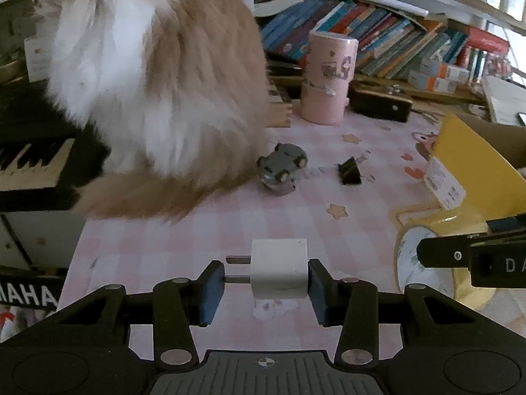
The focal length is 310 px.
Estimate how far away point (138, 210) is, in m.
0.335
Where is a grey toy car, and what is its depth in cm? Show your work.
Position in the image: (277, 169)
Opposite edges: (260, 157), (294, 173)
Span in the image = √((294 - 260)² + (173 - 157)²) = 38 px
Real span ≈ 4.7 cm
Depth = focal length × real span / span in the image = 310 × 4.7 / 38 = 38.3 cm
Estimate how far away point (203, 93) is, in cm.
30.3
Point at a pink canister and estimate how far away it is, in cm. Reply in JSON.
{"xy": [331, 53], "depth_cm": 48.1}
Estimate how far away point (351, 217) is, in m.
0.359
